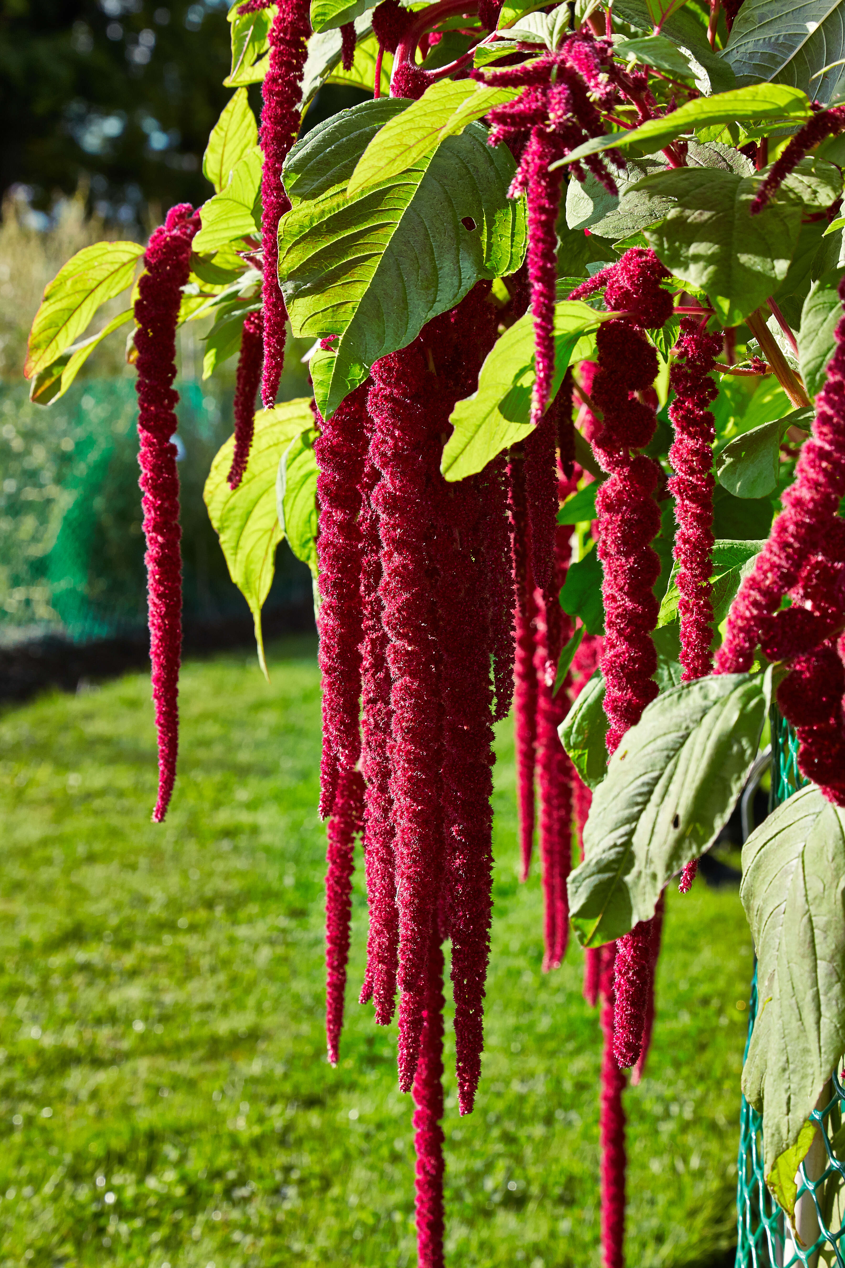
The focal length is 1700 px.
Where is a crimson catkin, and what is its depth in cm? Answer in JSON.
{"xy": [165, 472], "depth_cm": 89.9}
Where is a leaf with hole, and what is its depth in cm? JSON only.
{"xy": [395, 249], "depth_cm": 74.2}
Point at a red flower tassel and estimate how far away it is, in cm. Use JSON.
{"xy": [408, 657], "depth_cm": 74.9}
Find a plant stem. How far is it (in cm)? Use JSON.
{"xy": [777, 360], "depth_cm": 77.9}
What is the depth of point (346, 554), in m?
0.795
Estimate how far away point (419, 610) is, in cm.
74.9
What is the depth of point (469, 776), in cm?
76.1
